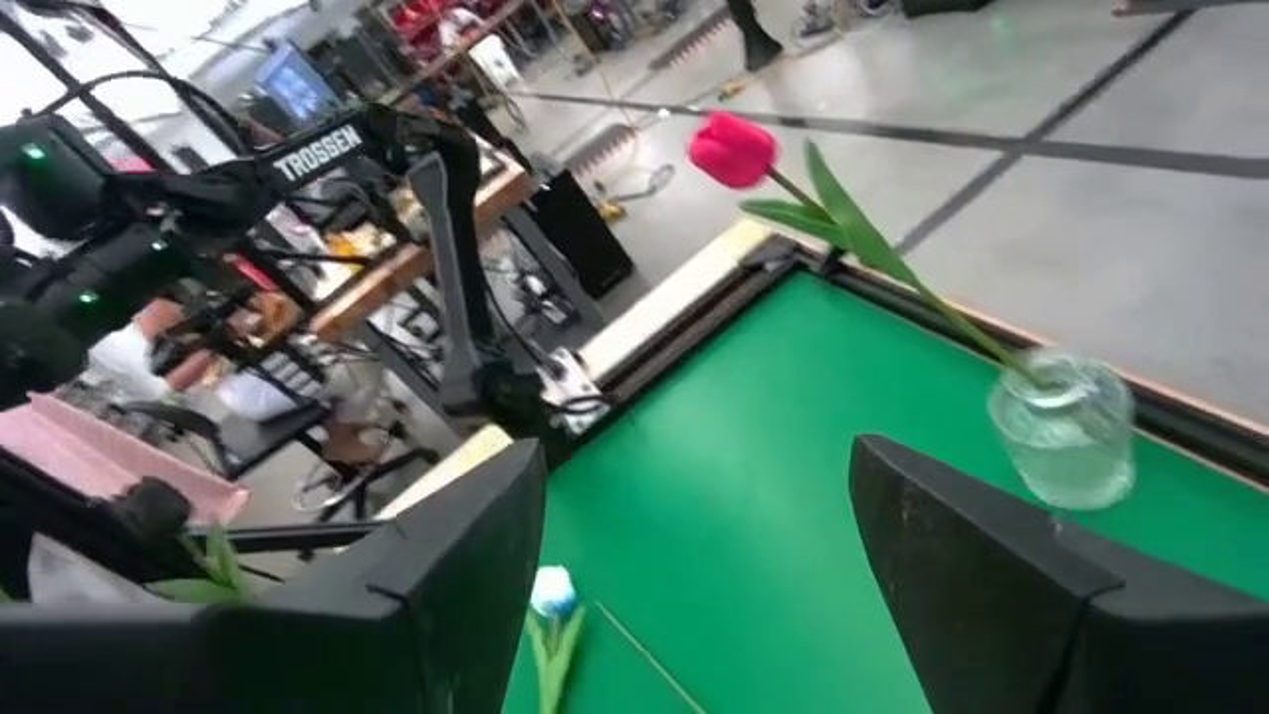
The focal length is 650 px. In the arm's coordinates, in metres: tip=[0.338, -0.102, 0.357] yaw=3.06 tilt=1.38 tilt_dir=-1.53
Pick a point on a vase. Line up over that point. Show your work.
Vase: pixel (1063, 425)
Where the gripper would land: below the picture
Offset right in the picture ~ 0.120 m
Offset up in the picture ~ 0.213 m
Picture right, in the arm's axes = (cos(yaw), sin(yaw)) = (cos(3.06), sin(3.06)) = (-0.997, 0.082)
Picture up, in the arm's axes = (-sin(yaw), cos(yaw)) = (-0.082, -0.997)
Move = offset right * picture right + offset up * picture up = 0.120 * (-0.997, 0.082) + 0.213 * (-0.082, -0.997) = (-0.137, -0.203) m
Target = tip + move = (0.338, -0.102) + (-0.137, -0.203) = (0.201, -0.305) m
Distance to move = sqrt((-0.137)**2 + (-0.203)**2) = 0.245 m
Lined up to begin with (within 0.02 m)? 0.245 >= 0.02, so no
